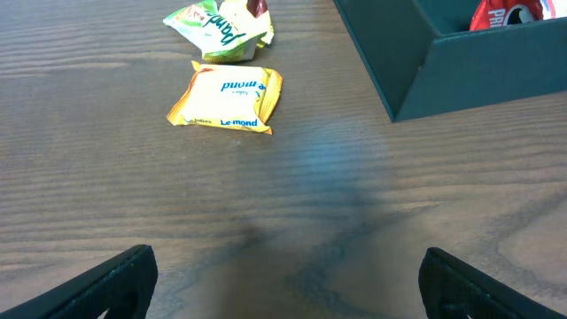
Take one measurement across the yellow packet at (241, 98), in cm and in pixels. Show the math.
Actual size ≈ 7.1 cm
Opposite edges: (185, 92), (276, 102)
Apparent size = √((276 - 185)² + (102 - 92)²) = 92 px
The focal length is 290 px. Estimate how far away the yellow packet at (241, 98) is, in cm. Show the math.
Distance from the camera = focal length · actual size / apparent size = 290 · 7.1 / 92 = 22.4 cm
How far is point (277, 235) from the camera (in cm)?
18.8
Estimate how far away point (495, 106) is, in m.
0.235
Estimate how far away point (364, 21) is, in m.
0.250
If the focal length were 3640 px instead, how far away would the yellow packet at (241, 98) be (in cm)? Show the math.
Distance from the camera = focal length · actual size / apparent size = 3640 · 7.1 / 92 = 280.9 cm
